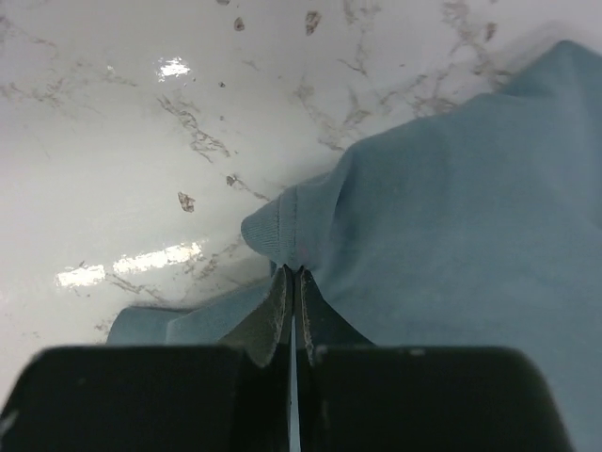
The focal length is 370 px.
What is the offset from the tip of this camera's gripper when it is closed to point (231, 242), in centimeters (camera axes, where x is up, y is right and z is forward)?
(1.3, -3.3, 4.2)

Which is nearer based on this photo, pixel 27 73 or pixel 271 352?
pixel 271 352

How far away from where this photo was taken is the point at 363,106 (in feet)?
0.597

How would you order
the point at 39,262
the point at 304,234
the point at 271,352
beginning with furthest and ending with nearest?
the point at 39,262, the point at 304,234, the point at 271,352

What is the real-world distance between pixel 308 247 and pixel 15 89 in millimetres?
146

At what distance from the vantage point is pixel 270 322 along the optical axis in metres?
0.091

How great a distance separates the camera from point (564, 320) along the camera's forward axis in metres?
0.212

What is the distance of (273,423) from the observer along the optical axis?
2.32 inches

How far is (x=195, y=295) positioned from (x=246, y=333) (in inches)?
4.74

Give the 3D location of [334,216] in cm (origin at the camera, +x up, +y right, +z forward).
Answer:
(0.5, 1.7, 17.9)

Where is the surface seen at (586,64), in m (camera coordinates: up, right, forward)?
(0.078, 0.139, 0.176)

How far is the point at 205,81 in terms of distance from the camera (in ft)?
0.557

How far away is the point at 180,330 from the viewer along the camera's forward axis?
0.596ft

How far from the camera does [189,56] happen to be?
166mm

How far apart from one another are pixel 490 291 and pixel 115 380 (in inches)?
8.38

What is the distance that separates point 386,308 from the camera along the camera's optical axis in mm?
202

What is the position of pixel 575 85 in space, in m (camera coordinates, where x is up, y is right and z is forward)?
(0.068, 0.134, 0.176)

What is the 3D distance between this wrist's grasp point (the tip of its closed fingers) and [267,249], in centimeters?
2.0

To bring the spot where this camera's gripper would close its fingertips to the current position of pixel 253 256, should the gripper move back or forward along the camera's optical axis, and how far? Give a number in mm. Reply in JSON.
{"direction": "forward", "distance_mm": 45}

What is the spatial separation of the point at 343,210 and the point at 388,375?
15.0 centimetres

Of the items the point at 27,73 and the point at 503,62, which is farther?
the point at 503,62

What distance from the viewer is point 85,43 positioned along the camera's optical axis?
0.160 m

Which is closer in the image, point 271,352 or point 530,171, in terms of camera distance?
point 271,352

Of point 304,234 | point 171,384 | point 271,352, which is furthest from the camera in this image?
point 304,234

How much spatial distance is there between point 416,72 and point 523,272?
12.4cm

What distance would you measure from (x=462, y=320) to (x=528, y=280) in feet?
0.140

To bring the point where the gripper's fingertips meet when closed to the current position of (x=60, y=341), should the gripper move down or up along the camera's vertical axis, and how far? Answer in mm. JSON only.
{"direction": "down", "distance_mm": 40}
